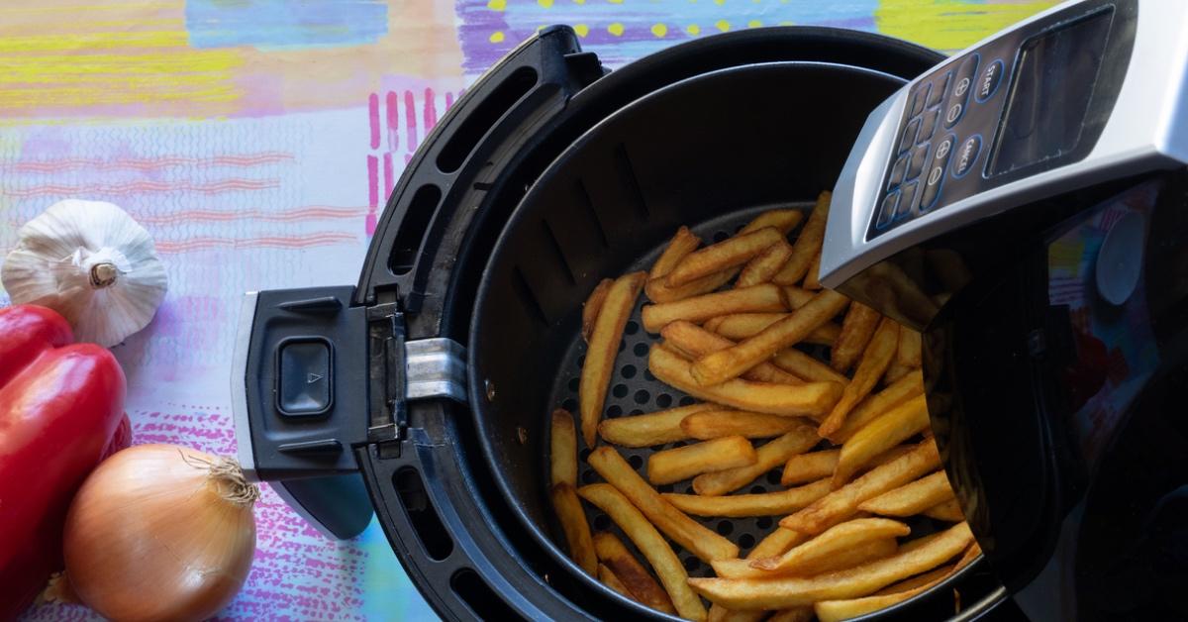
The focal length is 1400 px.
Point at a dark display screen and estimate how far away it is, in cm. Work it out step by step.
Location: (1050, 94)
Edges: (1008, 171), (1101, 11)
Apparent size = √((1101 − 1008)² + (171 − 11)²) = 185 px
True size ≈ 4.6 cm
Depth = focal length × true size ÷ apparent size = 1400 × 4.6 ÷ 185 = 34.8 cm
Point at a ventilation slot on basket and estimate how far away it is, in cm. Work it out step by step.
Location: (485, 118)
Edges: (439, 169), (531, 68)
Apparent size = √((531 − 439)² + (169 − 68)²) = 137 px
True size ≈ 4.7 cm
Depth = focal length × true size ÷ apparent size = 1400 × 4.7 ÷ 137 = 48.0 cm
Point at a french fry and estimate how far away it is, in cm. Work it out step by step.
Location: (837, 578)
Edges: (706, 597), (972, 538)
Apparent size = √((972 − 706)² + (597 − 538)²) = 272 px
True size ≈ 8.6 cm
Depth = focal length × true size ÷ apparent size = 1400 × 8.6 ÷ 272 = 44.3 cm
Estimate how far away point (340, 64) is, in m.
0.642
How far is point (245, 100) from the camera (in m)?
0.638
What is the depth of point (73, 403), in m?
0.530
